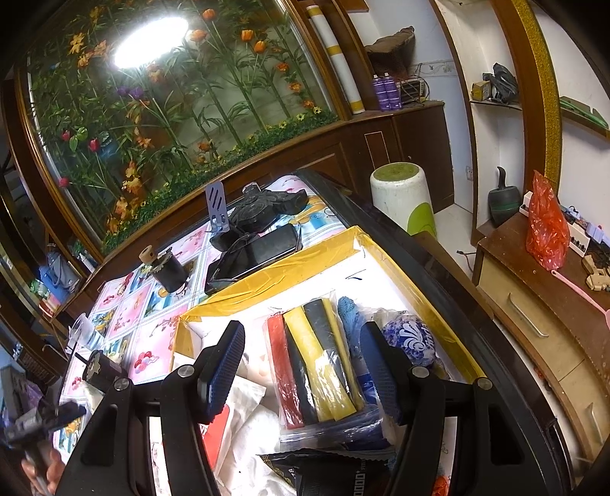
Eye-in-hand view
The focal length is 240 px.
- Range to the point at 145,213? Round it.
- 117 centimetres
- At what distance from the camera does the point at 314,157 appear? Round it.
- 120 centimetres
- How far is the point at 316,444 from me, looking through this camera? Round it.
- 11 centimetres
